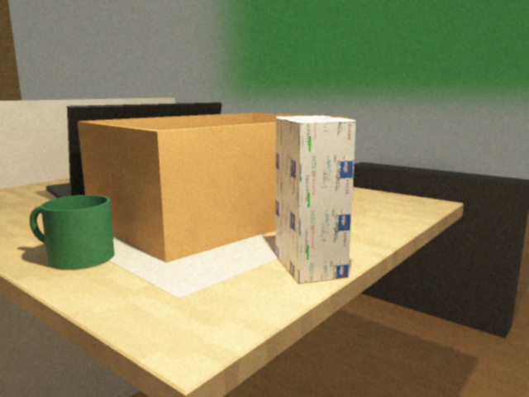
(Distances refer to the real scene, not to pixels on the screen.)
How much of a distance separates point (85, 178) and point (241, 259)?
1.077ft

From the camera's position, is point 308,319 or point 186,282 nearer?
point 308,319

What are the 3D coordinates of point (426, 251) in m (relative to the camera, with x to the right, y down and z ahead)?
(0.688, 0.223, 1.844)

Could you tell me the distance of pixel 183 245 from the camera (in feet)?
1.90

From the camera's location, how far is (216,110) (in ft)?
3.04

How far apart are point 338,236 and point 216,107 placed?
0.52 m

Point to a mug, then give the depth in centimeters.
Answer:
(75, 231), 53.4 centimeters

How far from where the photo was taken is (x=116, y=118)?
2.626 ft

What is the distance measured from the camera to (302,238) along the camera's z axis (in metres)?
0.49

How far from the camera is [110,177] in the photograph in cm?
64.9

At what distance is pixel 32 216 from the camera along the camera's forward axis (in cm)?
58.6

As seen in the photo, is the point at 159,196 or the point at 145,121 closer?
the point at 159,196

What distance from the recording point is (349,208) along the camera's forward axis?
1.627ft

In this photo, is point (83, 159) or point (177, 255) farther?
point (83, 159)

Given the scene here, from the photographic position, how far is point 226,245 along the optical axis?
24.73 inches

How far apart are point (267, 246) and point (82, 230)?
0.809ft

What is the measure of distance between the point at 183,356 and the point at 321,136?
25.9cm

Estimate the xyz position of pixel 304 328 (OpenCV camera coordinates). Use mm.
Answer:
(41, 134, 445)
